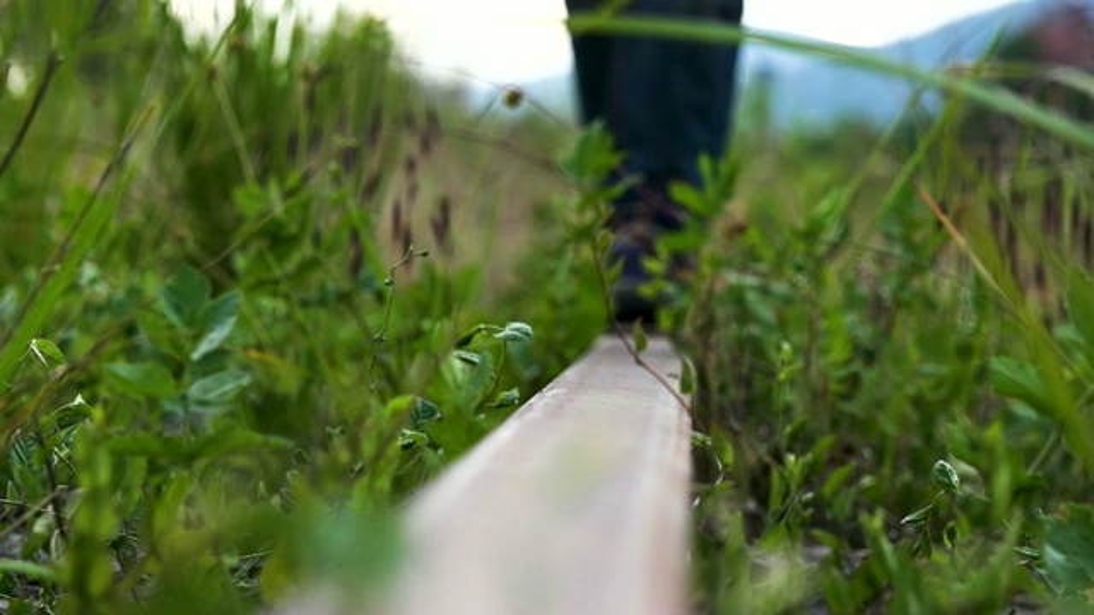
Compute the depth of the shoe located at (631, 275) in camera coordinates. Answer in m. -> 2.20 m.
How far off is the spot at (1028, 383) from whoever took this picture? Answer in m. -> 1.34 m.
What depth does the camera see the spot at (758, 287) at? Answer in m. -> 1.86 m.
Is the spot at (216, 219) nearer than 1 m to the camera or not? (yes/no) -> No.
